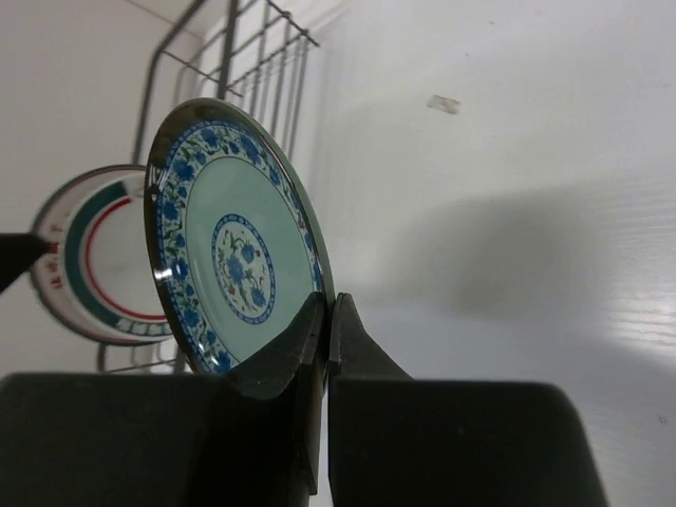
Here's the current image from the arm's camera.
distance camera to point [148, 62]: 70.5 centimetres
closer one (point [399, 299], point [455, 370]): point [455, 370]
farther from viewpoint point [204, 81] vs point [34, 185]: point [204, 81]
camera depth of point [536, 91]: 25.1 centimetres
